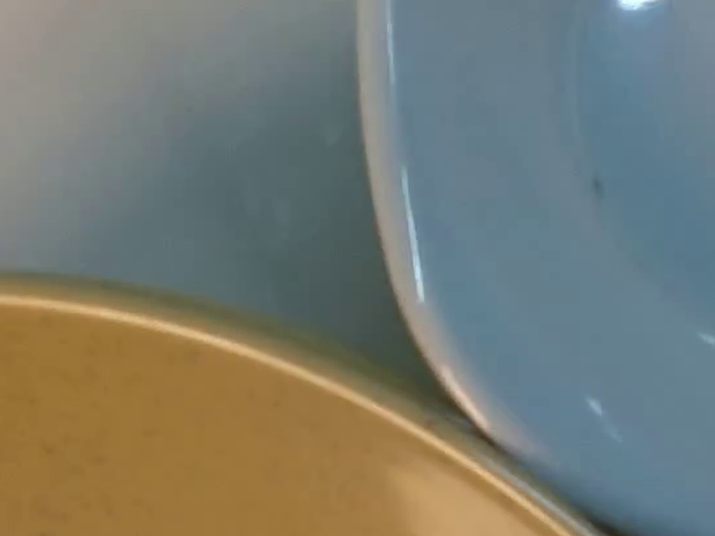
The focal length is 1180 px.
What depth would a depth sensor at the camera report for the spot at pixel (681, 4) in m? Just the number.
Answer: 0.176
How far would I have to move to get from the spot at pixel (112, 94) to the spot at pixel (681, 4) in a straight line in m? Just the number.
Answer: 0.102
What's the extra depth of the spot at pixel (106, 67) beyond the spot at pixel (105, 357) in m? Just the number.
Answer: 0.090
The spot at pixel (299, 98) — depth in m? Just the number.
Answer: 0.211
